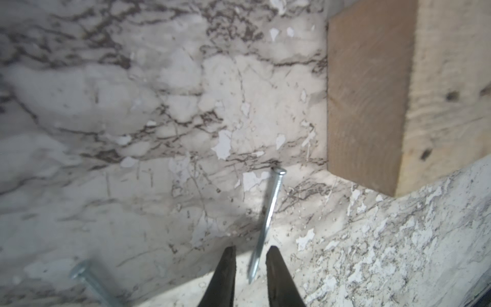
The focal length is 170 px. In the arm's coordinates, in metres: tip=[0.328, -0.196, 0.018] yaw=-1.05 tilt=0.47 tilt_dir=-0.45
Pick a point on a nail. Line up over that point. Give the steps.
Nail: at (270, 210)
Going straight down, the gripper lands at: (244, 247)
Offset right in the image ≈ 0.015 m
Offset up in the image ≈ 0.020 m
Image right, in the arm's axes = (cos(yaw), sin(yaw)) = (cos(-1.05), sin(-1.05)) = (0.498, -0.867)
Image up, in the arm's axes = (-sin(yaw), cos(yaw)) = (0.867, 0.498)
Move = offset right * image right + offset up * image up = 0.015 * (0.498, -0.867) + 0.020 * (0.867, 0.498) = (0.025, -0.003) m
Target = tip + move = (0.328, -0.196) + (0.025, -0.003) = (0.353, -0.199) m
Length of the move = sqrt(0.025^2 + (-0.003)^2) = 0.025 m
Lined up already (within 0.02 m)? 0.025 >= 0.02, so no
